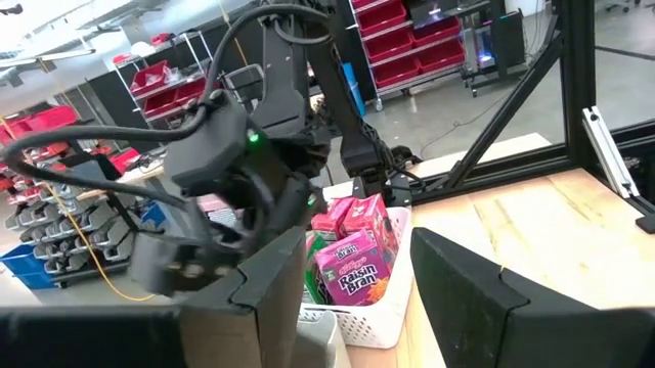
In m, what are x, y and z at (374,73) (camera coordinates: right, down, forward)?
(0.593, -1.545, 4.483)

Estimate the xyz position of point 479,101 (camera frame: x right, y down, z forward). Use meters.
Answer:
(1.659, -0.949, 3.666)

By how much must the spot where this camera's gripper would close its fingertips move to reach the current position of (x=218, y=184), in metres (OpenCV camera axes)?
(-0.086, -0.021, 0.114)

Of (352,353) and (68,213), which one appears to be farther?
(68,213)

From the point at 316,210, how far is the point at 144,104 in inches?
216.43

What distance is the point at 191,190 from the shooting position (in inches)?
9.06

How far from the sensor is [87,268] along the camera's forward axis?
287.8cm

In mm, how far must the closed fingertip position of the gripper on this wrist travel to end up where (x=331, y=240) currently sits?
352

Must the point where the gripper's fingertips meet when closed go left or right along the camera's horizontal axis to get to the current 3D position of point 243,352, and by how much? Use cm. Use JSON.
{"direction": "left", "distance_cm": 2.4}

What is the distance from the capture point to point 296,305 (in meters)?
0.092

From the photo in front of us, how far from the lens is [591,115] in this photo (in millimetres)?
535

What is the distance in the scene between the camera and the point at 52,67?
4450mm

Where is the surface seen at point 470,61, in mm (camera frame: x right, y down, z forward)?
(1756, -1572, 4132)

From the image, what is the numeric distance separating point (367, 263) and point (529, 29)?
436.5 cm

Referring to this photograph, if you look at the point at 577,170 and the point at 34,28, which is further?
the point at 34,28

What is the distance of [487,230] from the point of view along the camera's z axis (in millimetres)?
532

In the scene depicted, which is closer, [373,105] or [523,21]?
[523,21]

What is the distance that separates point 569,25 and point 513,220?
304mm

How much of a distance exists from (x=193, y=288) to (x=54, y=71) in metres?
5.855

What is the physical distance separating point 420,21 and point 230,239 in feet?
14.364

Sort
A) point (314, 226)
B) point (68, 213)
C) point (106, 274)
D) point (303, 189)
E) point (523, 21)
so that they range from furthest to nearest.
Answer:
point (523, 21), point (106, 274), point (68, 213), point (314, 226), point (303, 189)

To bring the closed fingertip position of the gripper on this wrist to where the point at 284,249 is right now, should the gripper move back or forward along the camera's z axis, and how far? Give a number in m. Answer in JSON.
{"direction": "back", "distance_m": 0.022}

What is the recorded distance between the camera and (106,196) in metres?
2.762

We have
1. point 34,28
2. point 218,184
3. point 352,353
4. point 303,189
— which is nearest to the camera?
point 218,184

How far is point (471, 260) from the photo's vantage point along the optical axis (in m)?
0.079

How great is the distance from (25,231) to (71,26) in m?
3.153

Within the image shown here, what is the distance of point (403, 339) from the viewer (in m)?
0.410
